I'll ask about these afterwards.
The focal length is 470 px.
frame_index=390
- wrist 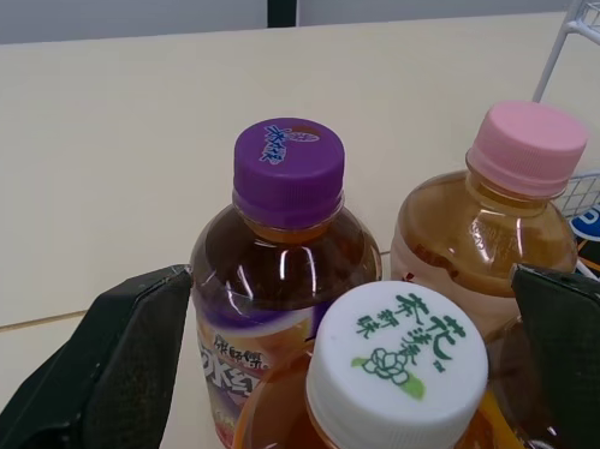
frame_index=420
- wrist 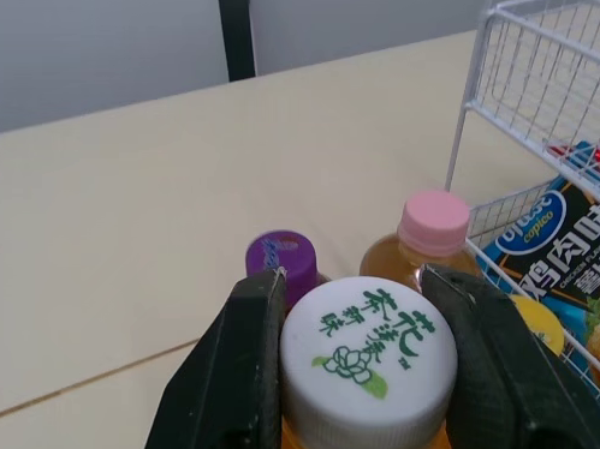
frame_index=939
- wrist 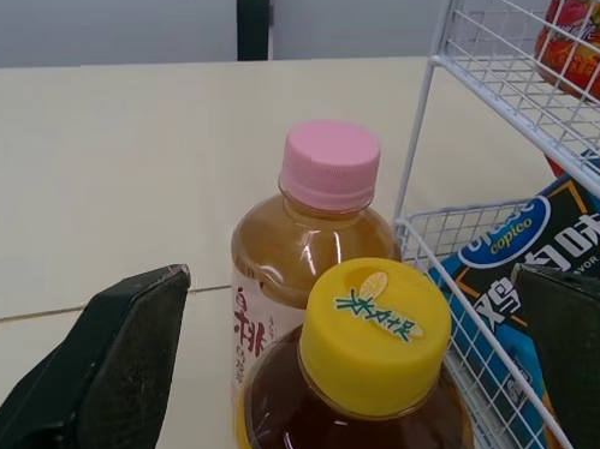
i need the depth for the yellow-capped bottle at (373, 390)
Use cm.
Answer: Approximately 8.8 cm.
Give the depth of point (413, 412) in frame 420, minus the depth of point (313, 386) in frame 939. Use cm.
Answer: -2.7 cm.
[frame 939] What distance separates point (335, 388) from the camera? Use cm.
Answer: Approximately 9.1 cm.
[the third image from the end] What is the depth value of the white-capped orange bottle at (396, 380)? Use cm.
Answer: Approximately 7.1 cm.
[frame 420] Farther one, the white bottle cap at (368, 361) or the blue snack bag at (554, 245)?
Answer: The blue snack bag.
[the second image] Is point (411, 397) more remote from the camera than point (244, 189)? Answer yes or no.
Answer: No.
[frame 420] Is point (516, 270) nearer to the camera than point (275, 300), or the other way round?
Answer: Point (275, 300).
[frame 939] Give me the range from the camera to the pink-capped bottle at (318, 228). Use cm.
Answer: Approximately 15.0 cm.
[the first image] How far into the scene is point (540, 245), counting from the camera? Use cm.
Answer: Approximately 14.1 cm.
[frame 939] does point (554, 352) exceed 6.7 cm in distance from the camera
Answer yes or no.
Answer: Yes.
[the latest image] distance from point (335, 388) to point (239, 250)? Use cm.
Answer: Approximately 8.2 cm.
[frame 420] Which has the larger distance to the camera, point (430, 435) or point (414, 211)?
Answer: Point (414, 211).
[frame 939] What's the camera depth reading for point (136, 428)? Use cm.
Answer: Approximately 7.1 cm.
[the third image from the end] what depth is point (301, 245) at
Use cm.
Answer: Approximately 12.9 cm.
